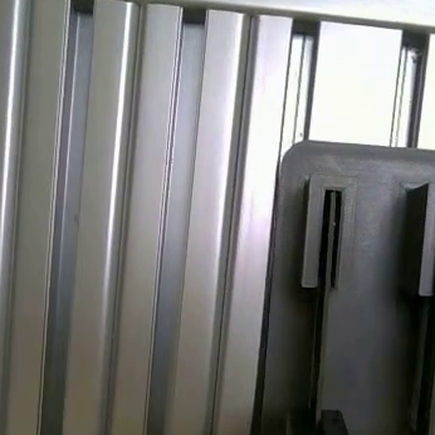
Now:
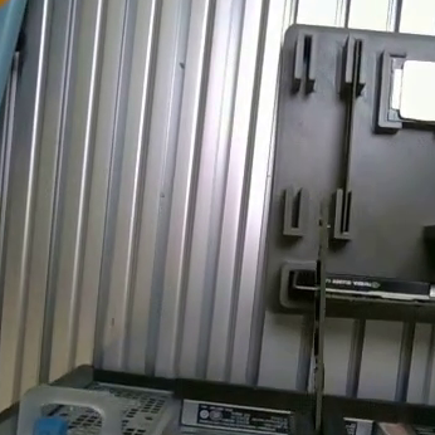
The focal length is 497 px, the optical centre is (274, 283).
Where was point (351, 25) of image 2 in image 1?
[426, 141]
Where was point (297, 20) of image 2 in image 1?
[310, 133]
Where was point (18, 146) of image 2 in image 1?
out of view
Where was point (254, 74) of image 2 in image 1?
[221, 242]
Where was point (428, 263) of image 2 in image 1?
out of view
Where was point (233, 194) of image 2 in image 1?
out of view
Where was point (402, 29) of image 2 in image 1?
out of view
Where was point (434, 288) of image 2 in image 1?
out of view
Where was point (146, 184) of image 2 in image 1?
out of view
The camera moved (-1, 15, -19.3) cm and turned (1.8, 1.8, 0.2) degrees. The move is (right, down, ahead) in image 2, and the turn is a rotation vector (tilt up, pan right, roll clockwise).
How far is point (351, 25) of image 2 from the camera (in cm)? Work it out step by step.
Same point in image 1: (426, 141)
Lens distortion: small
Without the rotation = (426, 141) rotated by (-1.8, -1.8, -0.2) degrees = (407, 158)
Parallax in y = 158 - 25 = 133 px
Pixels from centre = 158 - 283 = -125 px
Depth = (focal length · move down - pixels from centre · move ahead) / parallax = (497 · 15 - (-125) · (-19.3)) / 133 = (7455 - 2412.5) / 133 = 5042.5 / 133 = 37.9 cm
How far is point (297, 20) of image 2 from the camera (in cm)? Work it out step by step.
Same point in image 1: (310, 133)
Lens distortion: small
Without the rotation = (310, 133) rotated by (-1.8, -1.8, -0.2) degrees = (294, 150)
Parallax in y = 150 - 20 = 130 px
Pixels from centre = 150 - 283 = -133 px
Depth = (focal length · move down - pixels from centre · move ahead) / parallax = (497 · 15 - (-133) · (-19.3)) / 130 = (7455 - 2566.9) / 130 = 4888.1 / 130 = 37.6 cm
